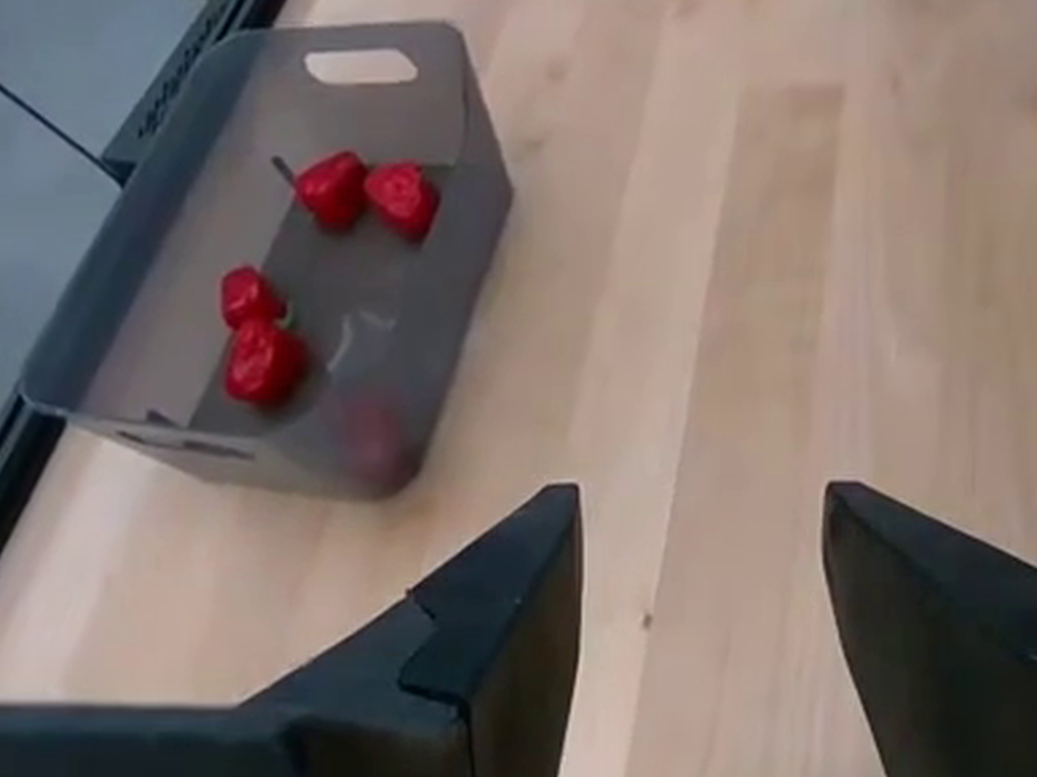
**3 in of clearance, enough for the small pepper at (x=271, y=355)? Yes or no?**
yes

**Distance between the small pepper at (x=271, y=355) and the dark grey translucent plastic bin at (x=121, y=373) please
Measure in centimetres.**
6.0

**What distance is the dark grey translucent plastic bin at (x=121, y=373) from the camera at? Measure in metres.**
0.359

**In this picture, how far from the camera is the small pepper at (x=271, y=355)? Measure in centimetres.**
37.3

